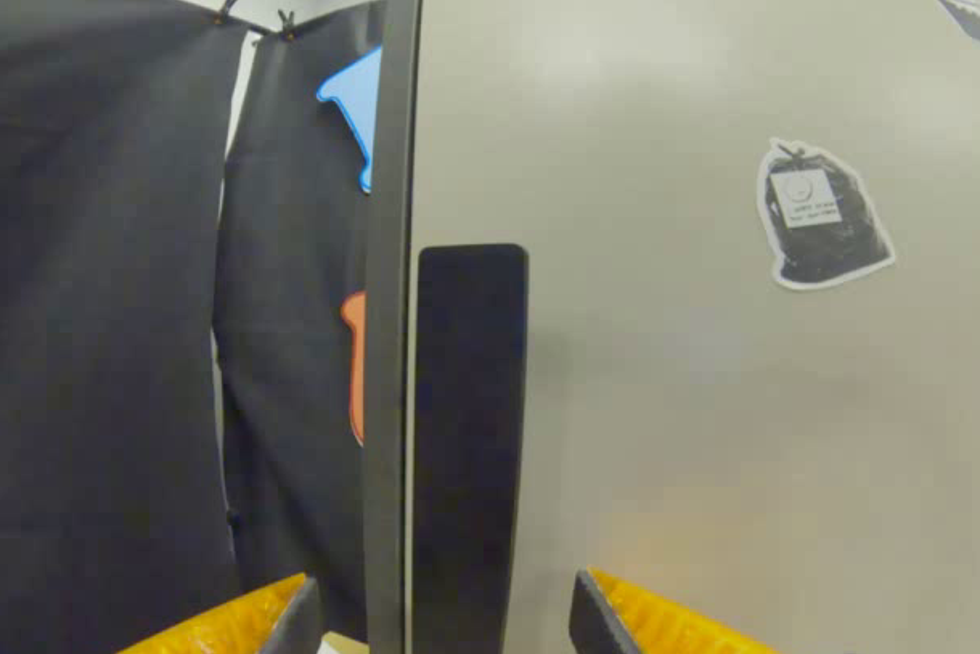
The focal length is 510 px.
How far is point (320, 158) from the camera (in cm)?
93.1
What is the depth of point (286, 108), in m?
0.98
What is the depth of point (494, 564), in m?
0.13
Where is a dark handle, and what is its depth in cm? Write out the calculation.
Location: (471, 277)
Edge pixels: (412, 457), (520, 461)
Span in pixels = √((520 - 412)² + (461 - 457)²) = 108 px
Actual span ≈ 2.8 cm
Depth = focal length · actual span / span in pixels = 510 · 2.8 / 108 = 13.2 cm
